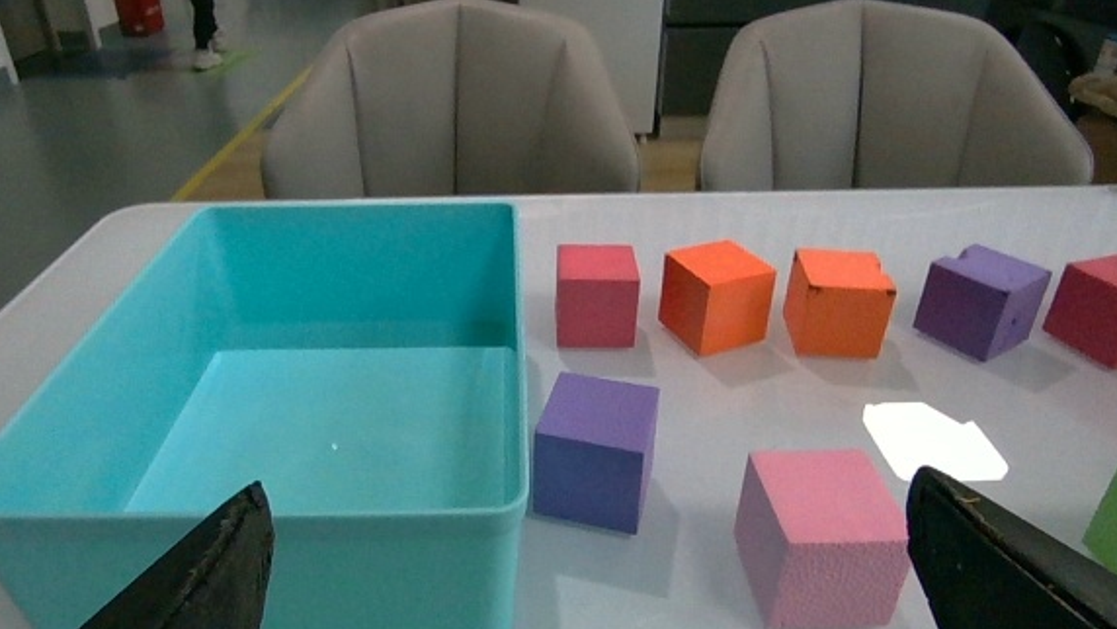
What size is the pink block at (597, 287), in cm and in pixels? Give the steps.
Actual size: about 7.7 cm
Edges: (597, 245), (597, 346)
Apparent size = 346 - 245 = 101 px
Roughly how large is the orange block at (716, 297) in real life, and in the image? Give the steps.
Actual size: about 8.5 cm
Edges: (710, 351), (723, 241)
Apparent size = sqrt((723 - 710)^2 + (351 - 241)^2) = 111 px
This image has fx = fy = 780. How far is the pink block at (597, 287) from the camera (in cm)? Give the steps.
Depth = focal length * actual size / apparent size = 780 * 7.7 / 101 = 59.5 cm
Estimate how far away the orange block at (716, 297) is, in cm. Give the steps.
Depth = focal length * actual size / apparent size = 780 * 8.5 / 111 = 59.7 cm
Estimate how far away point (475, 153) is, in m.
1.050
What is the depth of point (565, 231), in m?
0.782
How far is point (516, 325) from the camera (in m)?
0.413
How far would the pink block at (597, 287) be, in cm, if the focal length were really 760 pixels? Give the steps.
Depth = focal length * actual size / apparent size = 760 * 7.7 / 101 = 57.9 cm
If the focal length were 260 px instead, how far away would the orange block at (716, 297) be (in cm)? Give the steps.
Depth = focal length * actual size / apparent size = 260 * 8.5 / 111 = 19.9 cm
